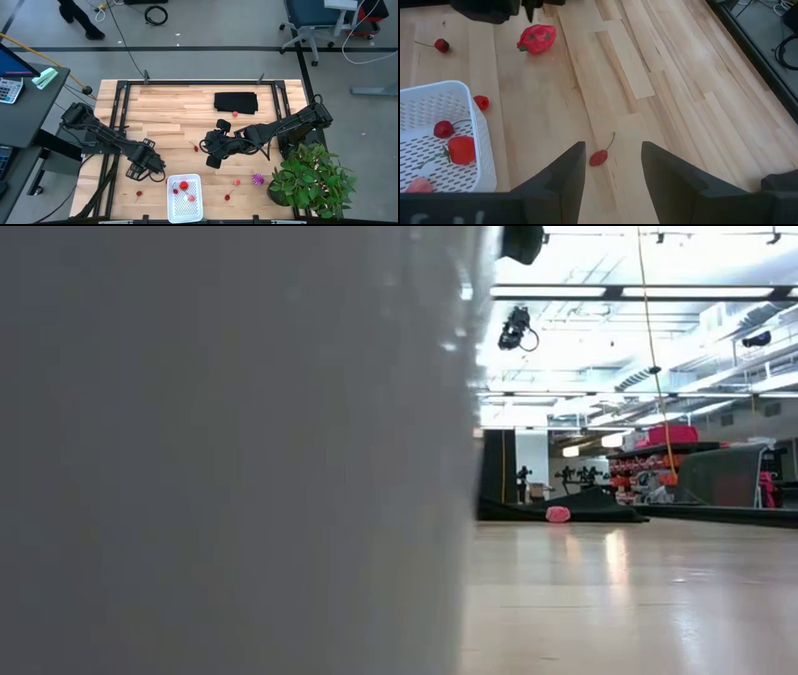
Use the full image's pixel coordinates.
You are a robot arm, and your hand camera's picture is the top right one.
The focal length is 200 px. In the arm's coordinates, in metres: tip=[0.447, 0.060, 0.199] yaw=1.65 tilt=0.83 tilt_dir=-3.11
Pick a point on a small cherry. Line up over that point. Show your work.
Small cherry: pixel (599, 157)
Where the gripper would land: (596, 191)
Error right in the picture ≈ 0.003 m
Error up in the picture ≈ 0.049 m
Picture right, in the arm's axes = (cos(yaw), sin(yaw)) = (cos(1.65), sin(1.65)) = (-0.079, 0.997)
Picture up, in the arm's axes = (-sin(yaw), cos(yaw)) = (-0.997, -0.079)
Move = error right × picture right + error up × picture up = 0.003 × (-0.079, 0.997) + 0.049 × (-0.997, -0.079) = (-0.049, -0.001) m
Target = tip + move = (0.447, 0.060) + (-0.049, -0.001) = (0.398, 0.059) m
Length of the move = √((-0.049)² + (-0.001)²) = 0.049 m
Lined up already (within 0.02 m)? 0.049 ≥ 0.02, so no
